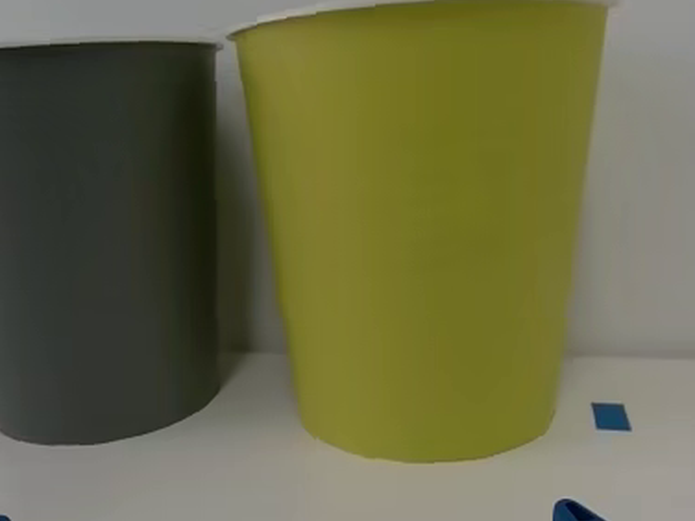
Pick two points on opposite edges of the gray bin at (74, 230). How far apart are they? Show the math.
True size: about 22.9 cm
Opposite edges: (48, 45), (51, 442)
Size in pixels = sqrt((51 - 48)^2 + (442 - 45)^2) = 397 px
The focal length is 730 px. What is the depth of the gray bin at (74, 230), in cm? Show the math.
Distance = focal length * true size / size in pixels = 730 * 22.9 / 397 = 42.1 cm
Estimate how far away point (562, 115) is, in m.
0.341
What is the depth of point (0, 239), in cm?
39.7
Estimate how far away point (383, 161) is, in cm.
33.7
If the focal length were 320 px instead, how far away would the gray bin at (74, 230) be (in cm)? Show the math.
Distance = focal length * true size / size in pixels = 320 * 22.9 / 397 = 18.5 cm
